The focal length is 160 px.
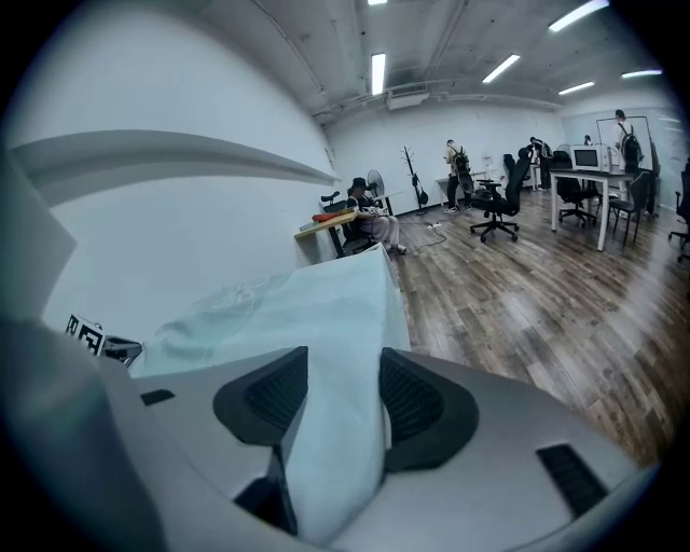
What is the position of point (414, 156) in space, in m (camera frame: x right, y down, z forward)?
(1.753, -3.025, 3.578)

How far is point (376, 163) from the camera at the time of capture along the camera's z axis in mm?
3796

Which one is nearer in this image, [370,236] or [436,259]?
[436,259]

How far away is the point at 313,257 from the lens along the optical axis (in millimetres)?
1854

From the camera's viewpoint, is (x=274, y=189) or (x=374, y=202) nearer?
(x=274, y=189)

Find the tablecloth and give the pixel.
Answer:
[312, 312]

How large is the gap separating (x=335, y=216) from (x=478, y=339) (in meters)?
1.766

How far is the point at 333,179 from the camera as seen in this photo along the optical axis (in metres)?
3.571

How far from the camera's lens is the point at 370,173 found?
3855mm

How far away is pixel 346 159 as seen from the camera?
152.53 inches

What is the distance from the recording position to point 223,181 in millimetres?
799

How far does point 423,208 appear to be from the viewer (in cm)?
409.1

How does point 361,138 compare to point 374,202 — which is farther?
point 361,138

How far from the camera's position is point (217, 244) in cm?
72.9

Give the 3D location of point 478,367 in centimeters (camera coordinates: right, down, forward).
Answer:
(67.6, 49.9, 63.4)

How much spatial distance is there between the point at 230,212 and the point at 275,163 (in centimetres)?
89.0

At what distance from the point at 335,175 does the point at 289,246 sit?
10.151 ft

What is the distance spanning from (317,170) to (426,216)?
2.592m
